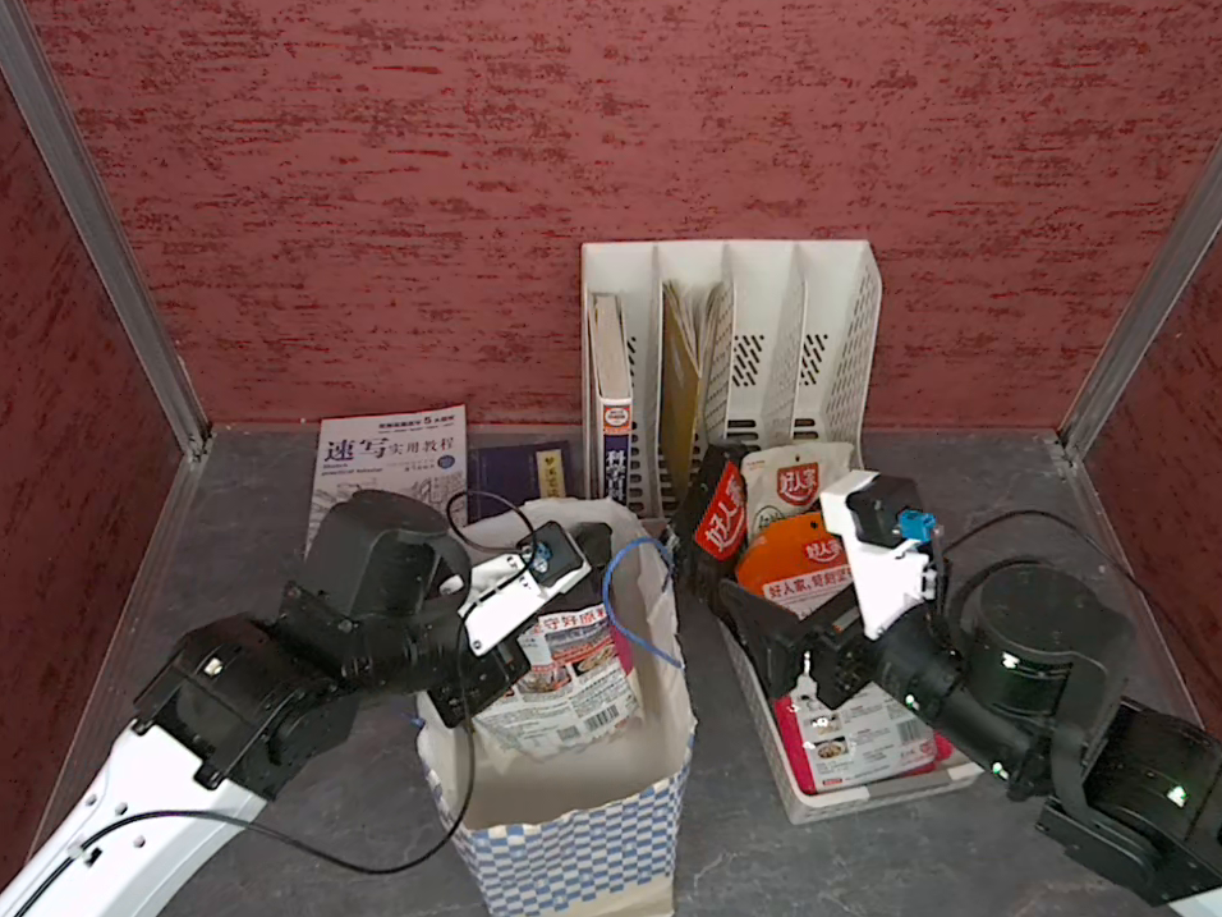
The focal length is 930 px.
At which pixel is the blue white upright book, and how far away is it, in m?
(614, 383), 0.934 m
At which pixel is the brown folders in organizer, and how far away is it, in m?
(694, 354), 0.986 m
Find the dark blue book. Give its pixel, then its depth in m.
(495, 476), 1.171 m
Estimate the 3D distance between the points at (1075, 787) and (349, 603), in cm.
37.3
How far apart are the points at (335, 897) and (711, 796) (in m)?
0.369
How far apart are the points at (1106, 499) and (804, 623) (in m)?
0.895
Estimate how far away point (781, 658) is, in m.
0.533
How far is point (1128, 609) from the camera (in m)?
1.101
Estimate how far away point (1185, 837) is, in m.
0.432
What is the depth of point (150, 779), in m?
0.429
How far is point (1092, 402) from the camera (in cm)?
120.8
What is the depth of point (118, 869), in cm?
41.2
